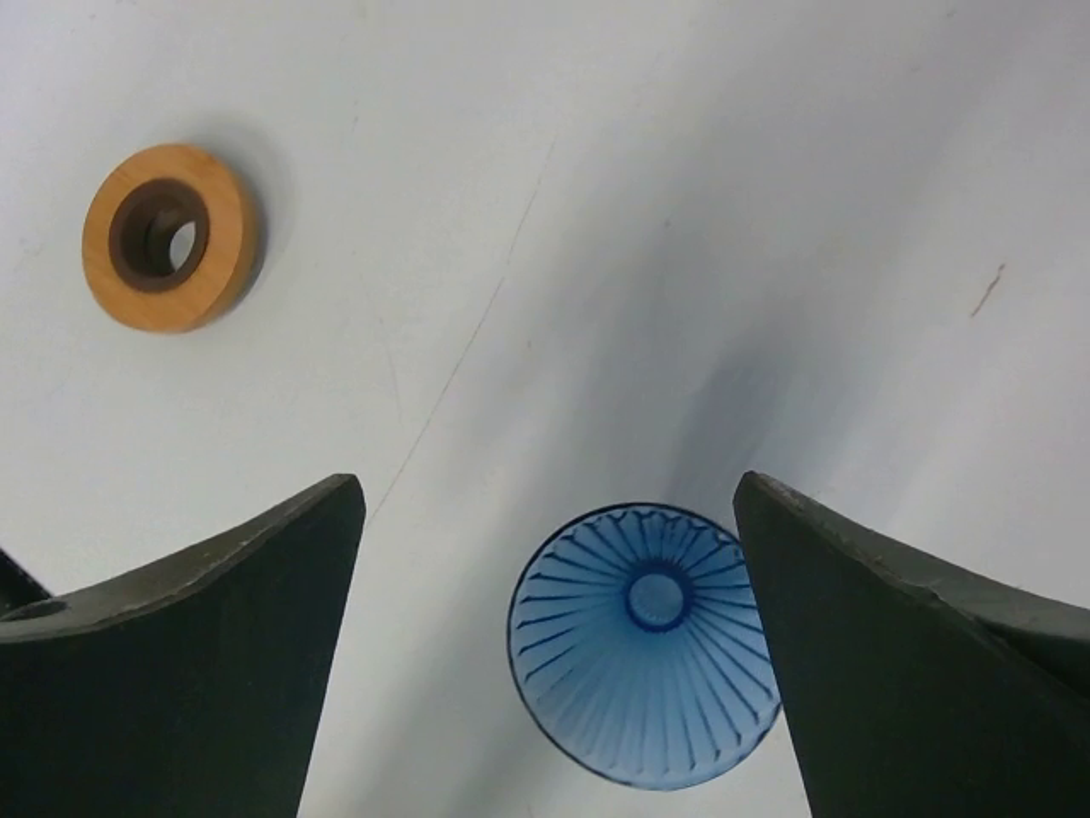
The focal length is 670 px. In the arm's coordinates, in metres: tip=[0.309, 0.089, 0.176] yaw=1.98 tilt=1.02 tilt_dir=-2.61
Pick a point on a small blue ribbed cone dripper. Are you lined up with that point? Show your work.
Small blue ribbed cone dripper: at (641, 665)
Going straight down, the gripper lands at: (624, 489)
Gap right in the image ~ 0.010 m
Gap up in the image ~ -0.068 m
Image right, in the arm's axes = (cos(yaw), sin(yaw)) = (cos(1.98), sin(1.98)) = (-0.398, 0.917)
Image up, in the arm's axes = (-sin(yaw), cos(yaw)) = (-0.917, -0.398)
Move = gap right * image right + gap up * image up = 0.010 * (-0.398, 0.917) + (-0.068) * (-0.917, -0.398) = (0.058, 0.036) m
New position = tip + move = (0.309, 0.089) + (0.058, 0.036) = (0.367, 0.125) m
Length of the move = sqrt(0.058**2 + 0.036**2) = 0.068 m
Lined up (within 0.02 m)? 0.068 >= 0.02, so no
